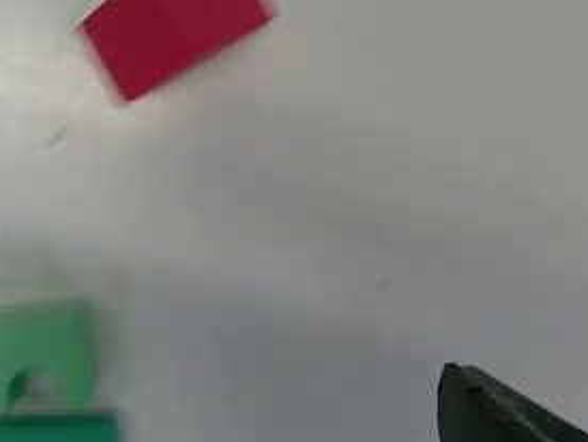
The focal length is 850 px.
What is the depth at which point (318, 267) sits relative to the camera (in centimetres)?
29.0

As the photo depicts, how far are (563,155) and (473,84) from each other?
0.132ft

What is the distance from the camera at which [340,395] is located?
11.60 inches

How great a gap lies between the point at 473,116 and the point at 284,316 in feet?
0.305

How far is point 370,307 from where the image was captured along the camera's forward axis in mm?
294

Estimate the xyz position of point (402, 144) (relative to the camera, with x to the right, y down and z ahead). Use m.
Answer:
(0.036, -0.025, 0.290)

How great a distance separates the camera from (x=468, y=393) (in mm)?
129

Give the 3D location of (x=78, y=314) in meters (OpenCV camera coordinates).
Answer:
(-0.071, 0.031, 0.271)

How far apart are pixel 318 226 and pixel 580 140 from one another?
0.095 m

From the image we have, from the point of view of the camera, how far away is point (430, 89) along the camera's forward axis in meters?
0.290

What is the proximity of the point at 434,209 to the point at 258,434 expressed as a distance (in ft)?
0.325

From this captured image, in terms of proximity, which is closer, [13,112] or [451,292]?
[13,112]

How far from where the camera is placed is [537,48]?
0.293m

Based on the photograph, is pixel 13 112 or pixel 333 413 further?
pixel 333 413

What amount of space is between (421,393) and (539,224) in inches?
2.83

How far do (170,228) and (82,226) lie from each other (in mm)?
29

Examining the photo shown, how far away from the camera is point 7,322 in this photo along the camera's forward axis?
0.839ft

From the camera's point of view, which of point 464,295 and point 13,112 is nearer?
point 13,112

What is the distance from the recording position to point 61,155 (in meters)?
0.276

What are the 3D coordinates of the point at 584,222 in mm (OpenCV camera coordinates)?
(101, 1, 301)

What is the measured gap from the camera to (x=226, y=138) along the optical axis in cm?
28.2
